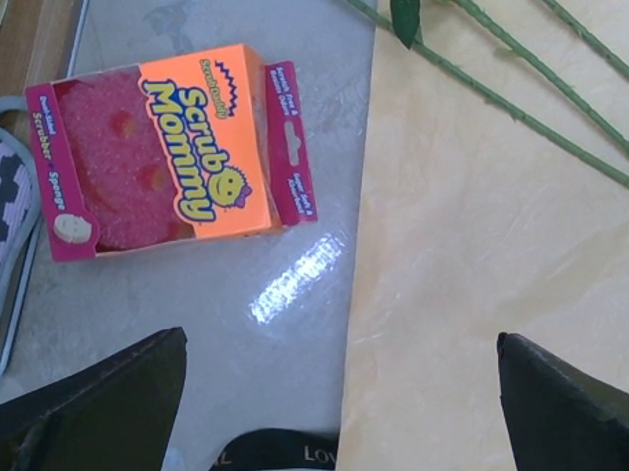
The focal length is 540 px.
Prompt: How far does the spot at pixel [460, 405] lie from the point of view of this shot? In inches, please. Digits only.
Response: 12.4

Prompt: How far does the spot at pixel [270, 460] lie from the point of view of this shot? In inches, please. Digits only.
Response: 13.2

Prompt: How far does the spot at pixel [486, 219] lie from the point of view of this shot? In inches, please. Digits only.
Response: 12.3

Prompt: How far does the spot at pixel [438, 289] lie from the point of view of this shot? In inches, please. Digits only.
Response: 12.5

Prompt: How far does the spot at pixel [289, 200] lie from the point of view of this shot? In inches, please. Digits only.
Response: 13.2

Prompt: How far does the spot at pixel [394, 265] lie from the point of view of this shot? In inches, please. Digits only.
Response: 12.7

